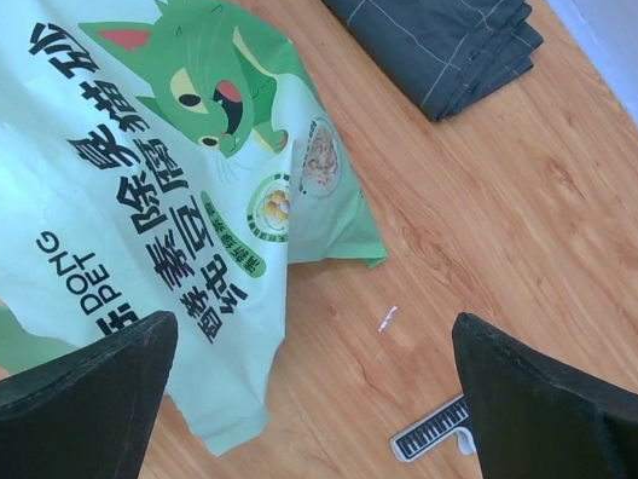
Q1. Coming at the small black ruler near (451, 419) from the side nearest the gripper: is that from the left or right in the image?
A1. left

Q2. After a vertical cut through the gripper's center, which piece, left or right, should I keep to hold on to the small black ruler near (451, 419)?
A2. right

Q3. For someone standing in front of the camera and facing it, is the green-and-white litter bag near (150, 159) to their right or left?
A3. right

